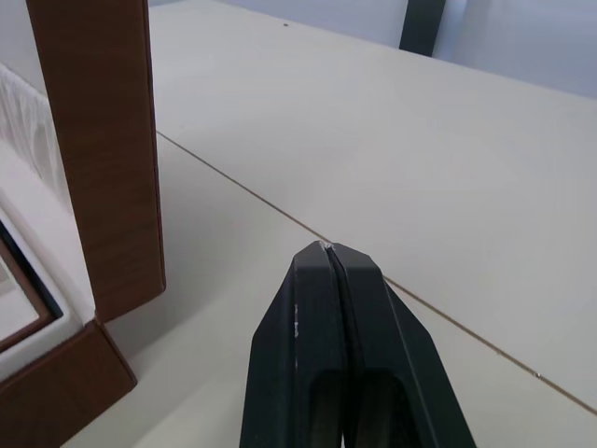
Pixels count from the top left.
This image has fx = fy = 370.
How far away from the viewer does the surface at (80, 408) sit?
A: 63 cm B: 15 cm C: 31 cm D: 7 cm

B

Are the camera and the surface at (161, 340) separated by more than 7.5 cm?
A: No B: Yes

B

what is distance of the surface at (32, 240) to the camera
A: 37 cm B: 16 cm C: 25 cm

B

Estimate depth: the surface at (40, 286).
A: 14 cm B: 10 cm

A

